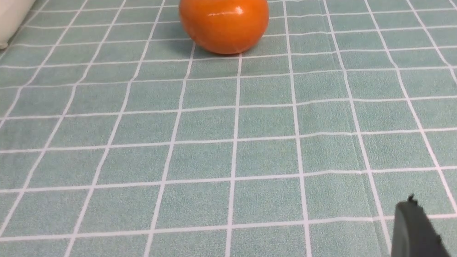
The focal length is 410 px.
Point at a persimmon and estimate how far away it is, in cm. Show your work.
Position in the image: (224, 16)
Endpoints: (179, 15), (268, 15)
Span in pixels = 268 - 179 = 89 px
Real span ~ 8.9 cm
Distance = focal length * real span / span in pixels = 410 * 8.9 / 89 = 41.0 cm
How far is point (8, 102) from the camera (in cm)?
39.5
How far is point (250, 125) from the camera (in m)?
0.353
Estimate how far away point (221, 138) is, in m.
0.343
